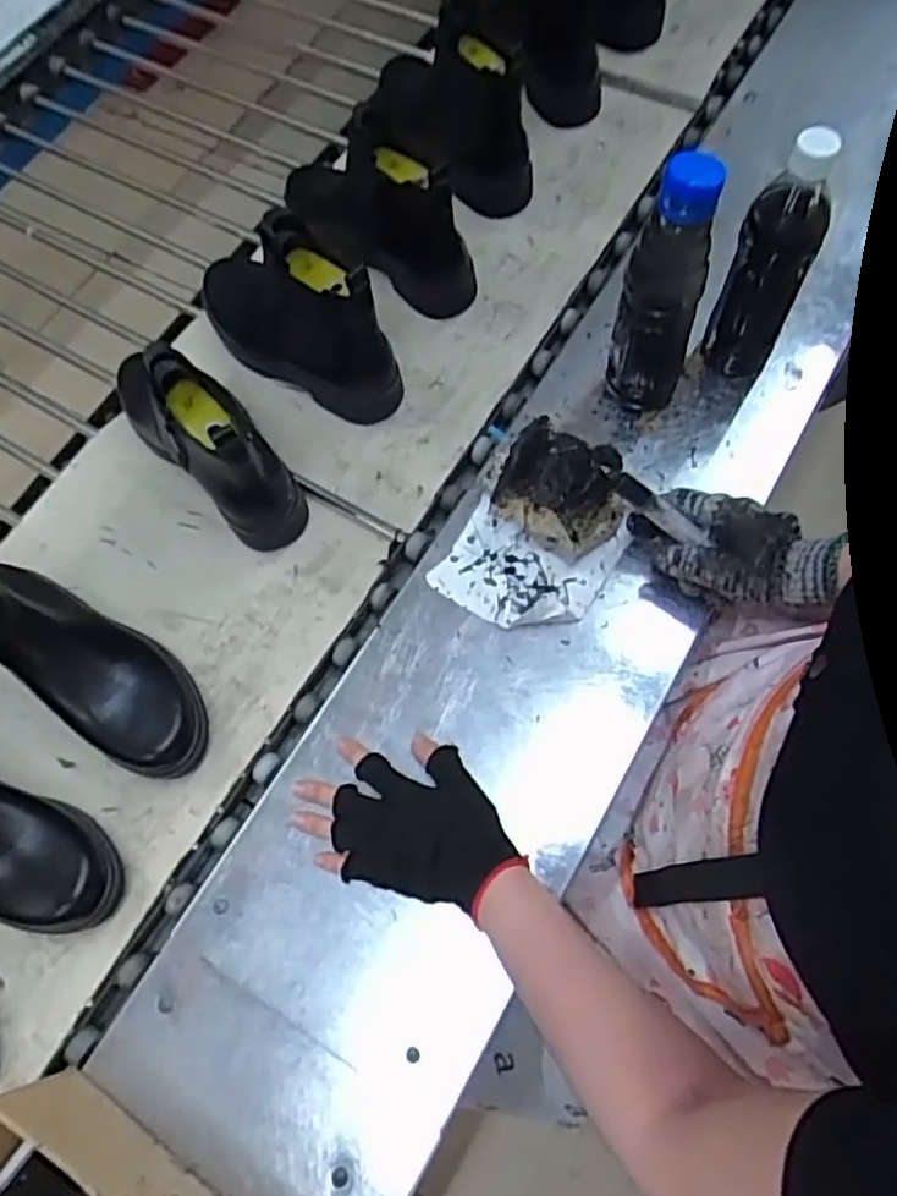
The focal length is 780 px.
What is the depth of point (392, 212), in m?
0.734
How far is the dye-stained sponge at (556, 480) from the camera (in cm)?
63.6
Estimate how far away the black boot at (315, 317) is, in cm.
72.4
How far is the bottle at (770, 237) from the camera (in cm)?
62.4
